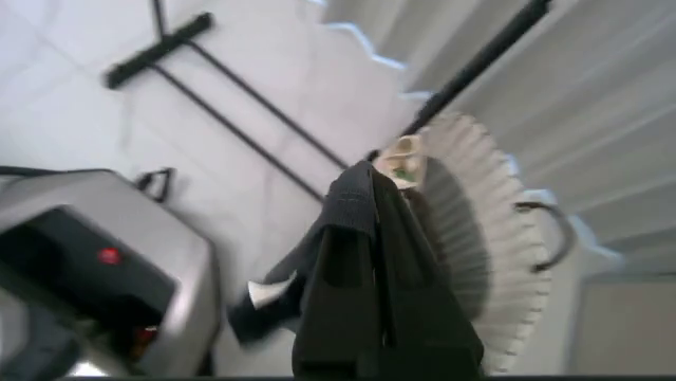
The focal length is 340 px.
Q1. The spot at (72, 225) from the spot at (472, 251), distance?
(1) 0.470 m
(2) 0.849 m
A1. 2

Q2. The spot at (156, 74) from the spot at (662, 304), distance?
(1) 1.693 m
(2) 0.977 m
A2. 1

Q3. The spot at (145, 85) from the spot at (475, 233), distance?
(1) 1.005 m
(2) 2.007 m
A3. 1

